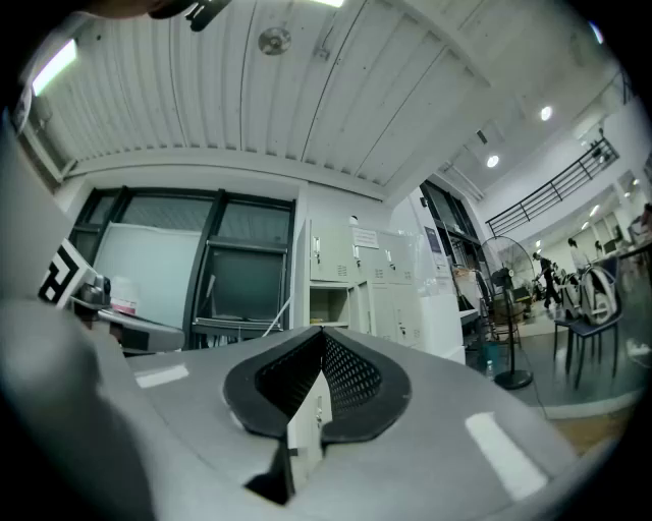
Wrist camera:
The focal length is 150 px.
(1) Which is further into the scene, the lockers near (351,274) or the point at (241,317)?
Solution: the point at (241,317)
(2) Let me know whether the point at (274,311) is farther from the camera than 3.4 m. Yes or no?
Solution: no
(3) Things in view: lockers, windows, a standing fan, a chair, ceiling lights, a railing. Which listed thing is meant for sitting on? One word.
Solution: Chair
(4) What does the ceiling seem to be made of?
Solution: It seems to be made of corrugated metal panels painted white.
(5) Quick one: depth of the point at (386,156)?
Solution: 1.62 m
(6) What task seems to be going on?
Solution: Unclear; no object is being gripped
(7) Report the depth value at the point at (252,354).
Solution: 0.07 m
